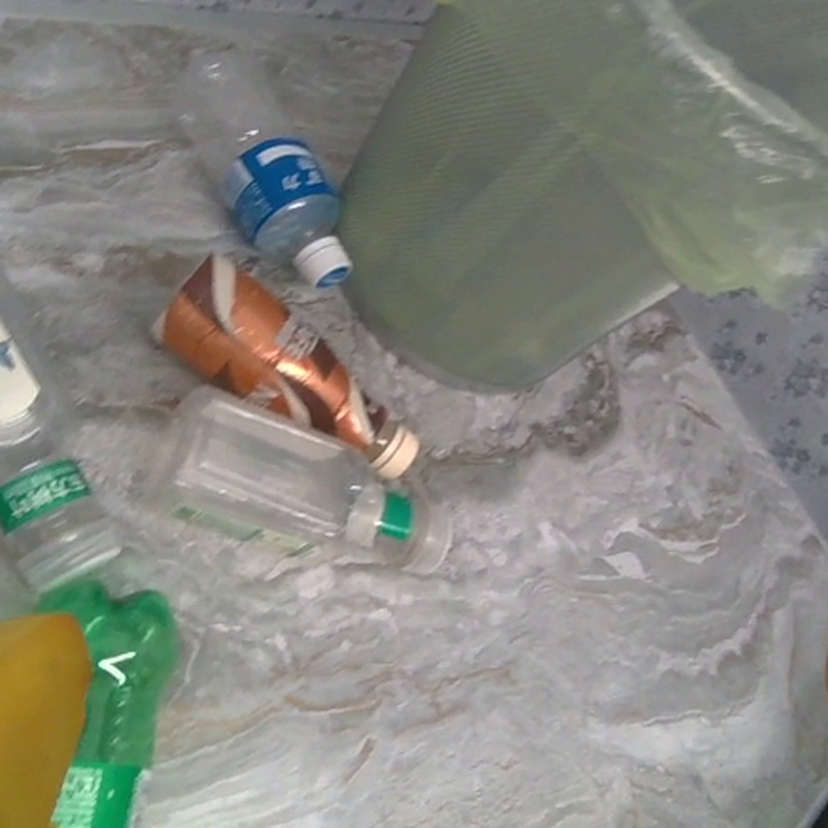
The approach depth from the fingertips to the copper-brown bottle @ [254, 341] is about 11.6 inches.
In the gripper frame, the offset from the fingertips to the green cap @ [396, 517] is 1.2 inches left, 6.7 inches down and 10.3 inches forward.
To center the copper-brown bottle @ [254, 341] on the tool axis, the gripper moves 4.2 inches left and 3.2 inches down.
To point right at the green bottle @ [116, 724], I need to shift 5.1 inches left and 6.8 inches down.
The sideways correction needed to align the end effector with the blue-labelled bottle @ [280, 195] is 4.1 inches left.
